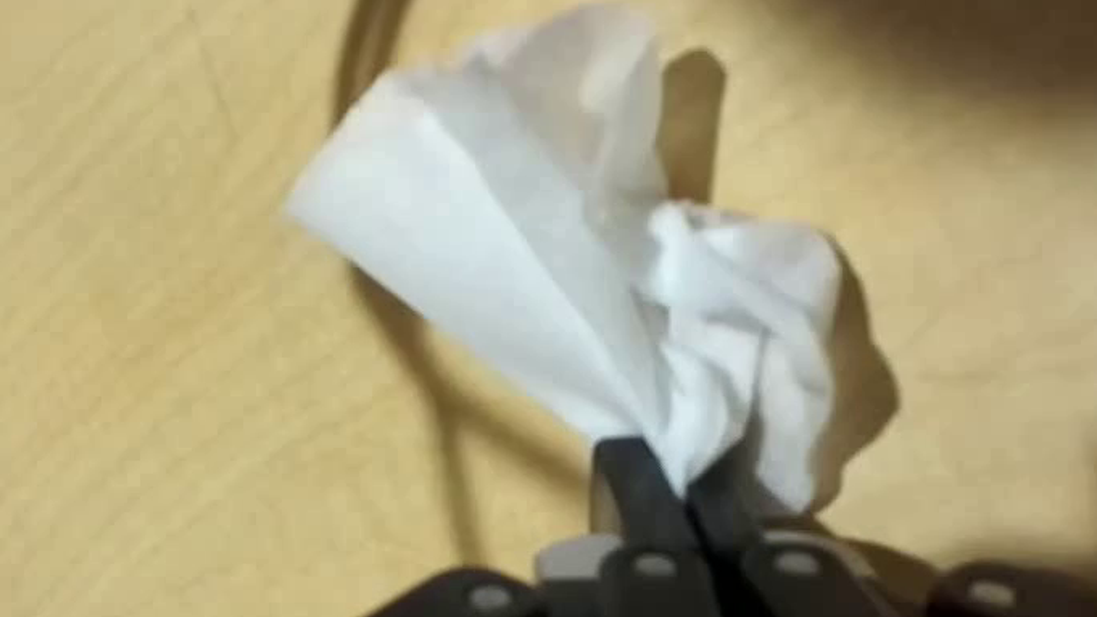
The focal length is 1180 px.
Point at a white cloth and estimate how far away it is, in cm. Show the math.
Location: (646, 302)
Endpoints: (408, 69), (830, 397)
Span in pixels = sqrt((830 - 408)^2 + (397 - 69)^2) = 534 px
Physical span: about 7.1 cm
Distance = focal length * physical span / span in pixels = 1180 * 7.1 / 534 = 15.7 cm
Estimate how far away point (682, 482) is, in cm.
15.3
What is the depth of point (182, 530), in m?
0.26
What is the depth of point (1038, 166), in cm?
13.7
